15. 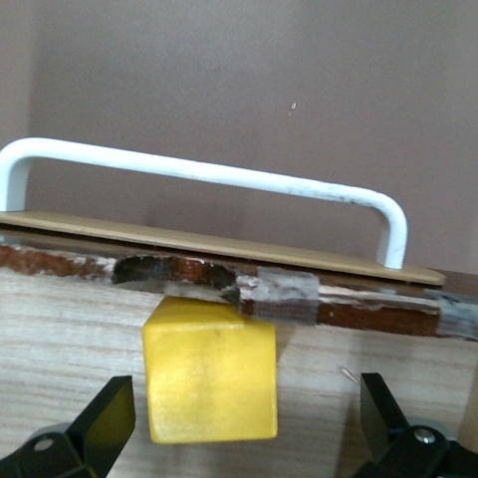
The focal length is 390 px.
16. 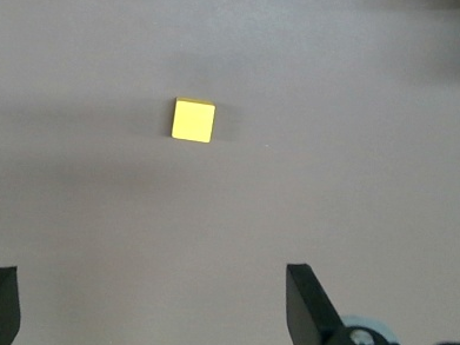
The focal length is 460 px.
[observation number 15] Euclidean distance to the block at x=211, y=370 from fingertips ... 3.4cm
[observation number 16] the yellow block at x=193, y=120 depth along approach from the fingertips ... 42.7cm
